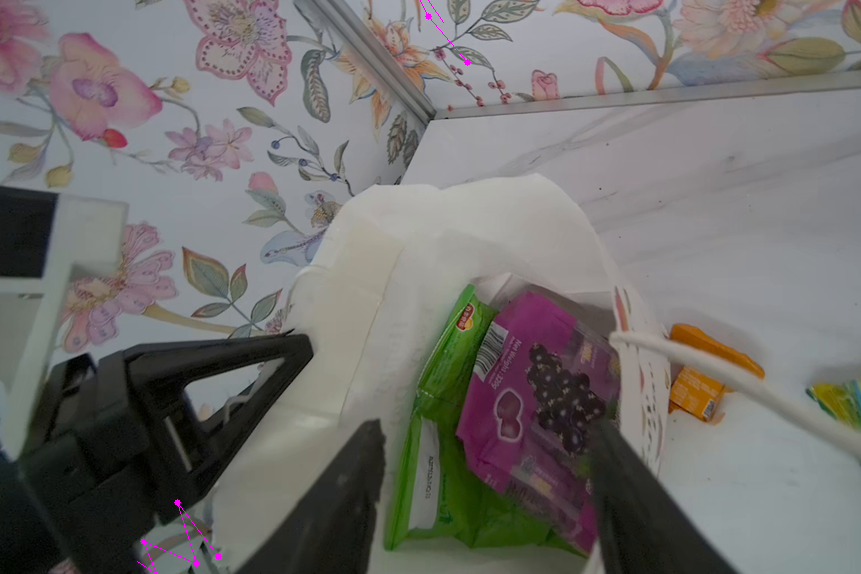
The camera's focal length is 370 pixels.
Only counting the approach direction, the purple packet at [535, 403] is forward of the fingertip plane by 13 cm.
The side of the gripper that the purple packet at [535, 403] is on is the right.
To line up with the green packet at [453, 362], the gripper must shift left.
